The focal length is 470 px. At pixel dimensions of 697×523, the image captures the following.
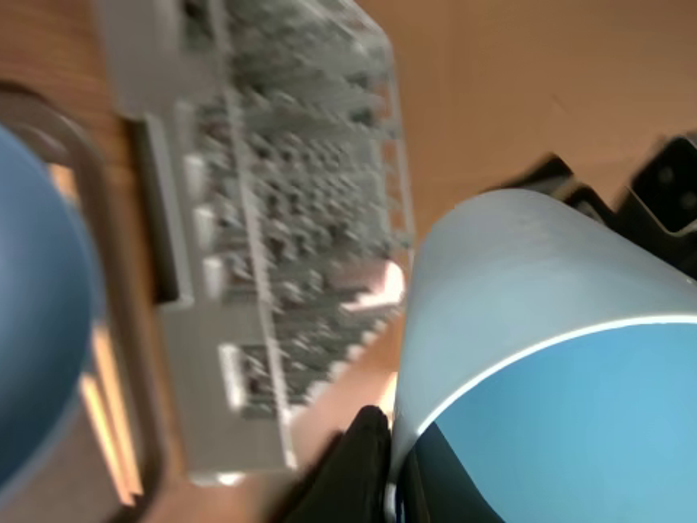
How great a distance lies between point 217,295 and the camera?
0.379m

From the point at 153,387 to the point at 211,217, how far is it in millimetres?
140

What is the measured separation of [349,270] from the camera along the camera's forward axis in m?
0.662

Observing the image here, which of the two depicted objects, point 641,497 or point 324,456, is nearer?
point 641,497

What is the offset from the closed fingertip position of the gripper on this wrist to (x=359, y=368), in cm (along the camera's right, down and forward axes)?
(1.3, 15.0, 71.9)

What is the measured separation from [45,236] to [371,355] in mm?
658

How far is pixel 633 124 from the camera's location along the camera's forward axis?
77.3cm

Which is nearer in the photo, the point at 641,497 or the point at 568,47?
the point at 641,497

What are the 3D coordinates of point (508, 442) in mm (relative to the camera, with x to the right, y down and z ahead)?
(40, 45, 114)

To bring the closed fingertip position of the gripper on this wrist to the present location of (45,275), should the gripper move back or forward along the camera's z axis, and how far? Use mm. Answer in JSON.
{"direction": "forward", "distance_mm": 187}

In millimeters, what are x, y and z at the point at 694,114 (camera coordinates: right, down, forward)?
(581, -248, 739)

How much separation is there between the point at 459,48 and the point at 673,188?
2.298 feet

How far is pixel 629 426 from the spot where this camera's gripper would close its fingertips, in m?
0.057

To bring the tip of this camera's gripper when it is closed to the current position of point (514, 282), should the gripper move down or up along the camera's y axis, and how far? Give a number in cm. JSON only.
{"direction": "up", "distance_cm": 3.0}

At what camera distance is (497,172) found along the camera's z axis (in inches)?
34.43

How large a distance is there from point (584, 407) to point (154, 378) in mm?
352

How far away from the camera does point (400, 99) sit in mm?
906

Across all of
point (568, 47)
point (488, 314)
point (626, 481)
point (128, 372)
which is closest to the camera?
point (488, 314)

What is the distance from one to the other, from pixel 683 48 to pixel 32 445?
0.962 metres

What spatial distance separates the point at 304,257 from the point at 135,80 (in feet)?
0.966

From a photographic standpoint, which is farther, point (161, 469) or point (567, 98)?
point (567, 98)

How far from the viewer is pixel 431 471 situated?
64mm

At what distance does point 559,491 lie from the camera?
0.338 ft

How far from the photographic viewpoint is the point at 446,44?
2.804 ft

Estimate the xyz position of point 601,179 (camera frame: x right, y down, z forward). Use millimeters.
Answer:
(456, -148, 811)

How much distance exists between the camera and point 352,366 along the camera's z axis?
2.583 feet

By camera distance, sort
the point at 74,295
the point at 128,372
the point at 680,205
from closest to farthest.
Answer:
the point at 680,205, the point at 74,295, the point at 128,372
